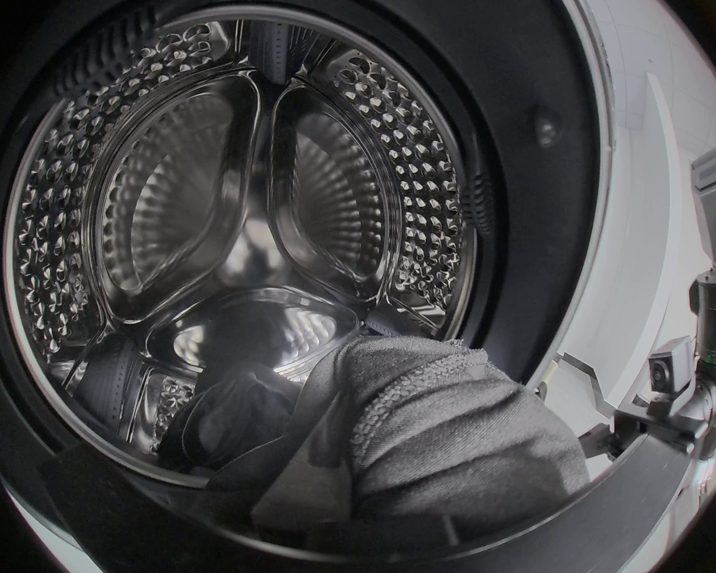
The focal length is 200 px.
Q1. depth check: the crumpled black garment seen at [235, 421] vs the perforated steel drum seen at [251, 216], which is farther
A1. the perforated steel drum

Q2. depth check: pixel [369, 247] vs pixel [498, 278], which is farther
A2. pixel [369, 247]

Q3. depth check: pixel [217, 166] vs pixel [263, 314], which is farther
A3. pixel [263, 314]

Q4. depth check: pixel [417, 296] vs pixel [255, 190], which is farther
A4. pixel [417, 296]

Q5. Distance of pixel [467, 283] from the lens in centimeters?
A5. 15.7 cm

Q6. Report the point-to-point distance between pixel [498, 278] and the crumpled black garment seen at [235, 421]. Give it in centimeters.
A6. 28.3 cm

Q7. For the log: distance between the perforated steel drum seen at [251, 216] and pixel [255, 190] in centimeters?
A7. 3.4 cm

